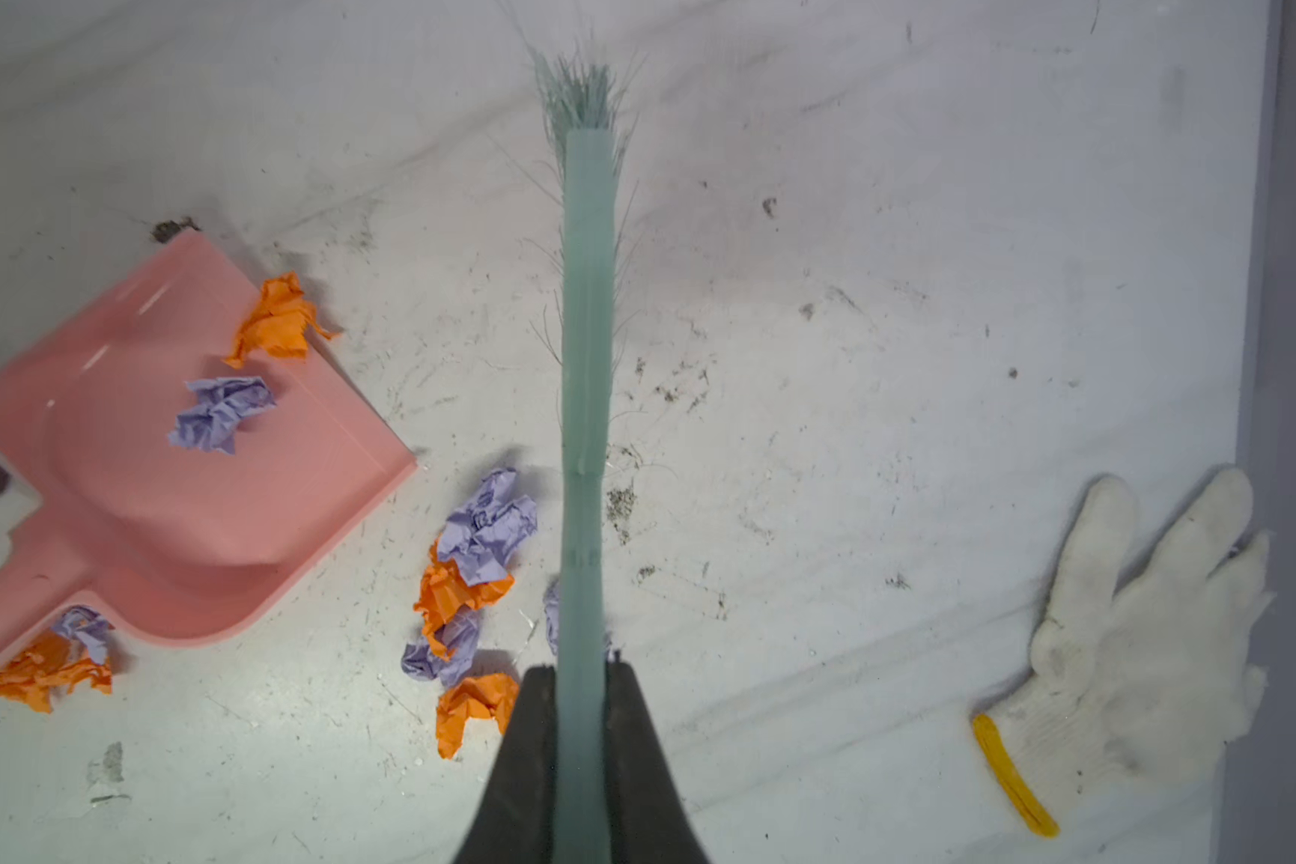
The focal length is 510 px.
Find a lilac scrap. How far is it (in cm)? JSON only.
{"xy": [485, 531], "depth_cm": 24.8}
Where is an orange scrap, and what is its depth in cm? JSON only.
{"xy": [285, 312], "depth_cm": 24.1}
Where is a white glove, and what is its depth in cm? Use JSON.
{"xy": [1144, 689], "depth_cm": 27.2}
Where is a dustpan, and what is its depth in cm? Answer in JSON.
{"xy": [171, 537], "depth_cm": 25.1}
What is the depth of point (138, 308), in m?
0.24
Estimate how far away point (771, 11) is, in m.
0.27
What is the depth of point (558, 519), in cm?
26.4
